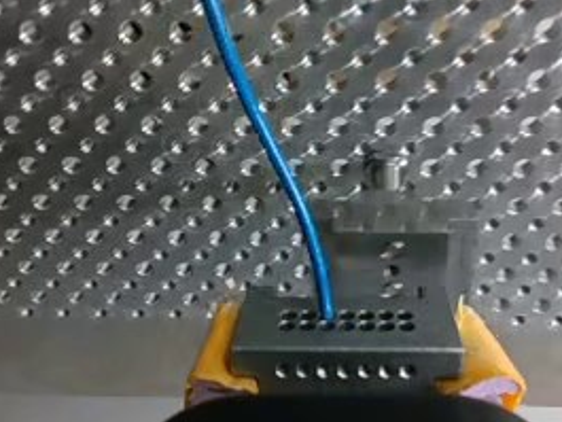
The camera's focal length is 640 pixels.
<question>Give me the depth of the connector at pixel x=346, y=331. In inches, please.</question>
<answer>about 4.5in</answer>
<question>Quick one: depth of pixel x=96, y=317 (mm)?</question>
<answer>about 354mm</answer>
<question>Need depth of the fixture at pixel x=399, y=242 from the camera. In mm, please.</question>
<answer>about 158mm</answer>
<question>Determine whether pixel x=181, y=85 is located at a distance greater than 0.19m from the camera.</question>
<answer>yes</answer>
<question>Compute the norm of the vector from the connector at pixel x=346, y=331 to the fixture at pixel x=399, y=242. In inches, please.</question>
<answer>about 2.0in</answer>
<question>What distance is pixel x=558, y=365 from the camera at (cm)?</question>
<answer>about 33.5cm</answer>
